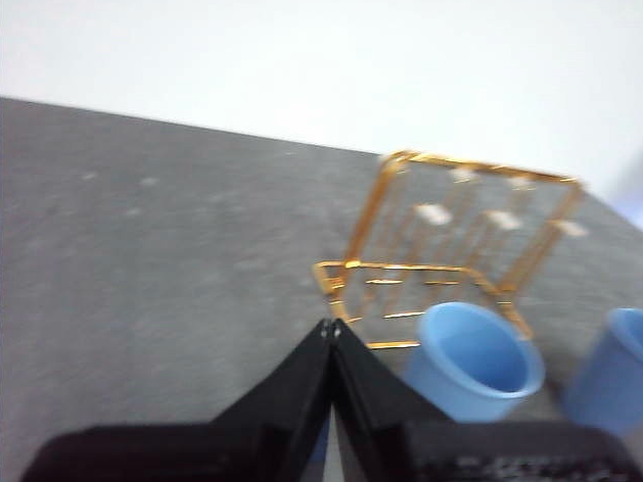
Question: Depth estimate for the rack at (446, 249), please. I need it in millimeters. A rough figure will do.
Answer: 632mm.

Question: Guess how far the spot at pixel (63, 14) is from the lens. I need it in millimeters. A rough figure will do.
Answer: 596mm.

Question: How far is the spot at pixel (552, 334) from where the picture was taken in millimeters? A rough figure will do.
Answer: 538mm.

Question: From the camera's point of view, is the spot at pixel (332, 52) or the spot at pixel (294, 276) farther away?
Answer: The spot at pixel (332, 52).

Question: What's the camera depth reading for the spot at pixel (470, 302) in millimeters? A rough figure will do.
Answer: 541mm.

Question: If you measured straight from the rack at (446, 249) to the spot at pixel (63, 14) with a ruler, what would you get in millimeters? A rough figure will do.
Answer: 582mm.

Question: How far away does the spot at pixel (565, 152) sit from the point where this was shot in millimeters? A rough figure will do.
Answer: 1055mm.

